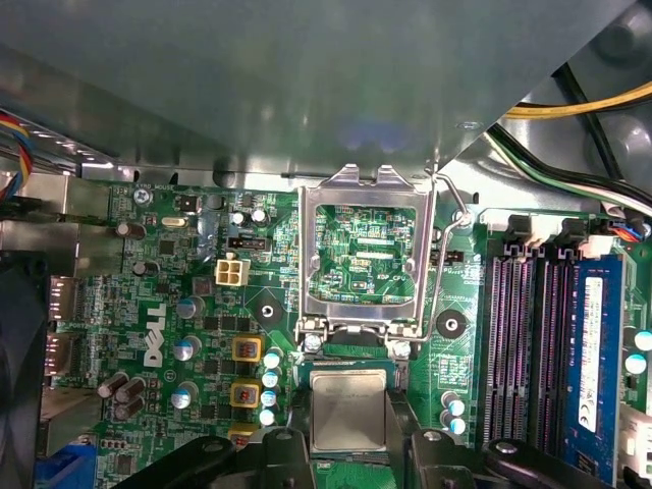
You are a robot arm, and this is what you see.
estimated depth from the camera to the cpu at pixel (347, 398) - 157 mm
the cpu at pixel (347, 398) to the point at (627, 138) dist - 165 mm
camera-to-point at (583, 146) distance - 175 mm
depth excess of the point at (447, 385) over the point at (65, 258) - 26 mm
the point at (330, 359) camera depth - 161 mm
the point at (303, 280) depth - 153 mm
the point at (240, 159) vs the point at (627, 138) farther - the point at (627, 138)
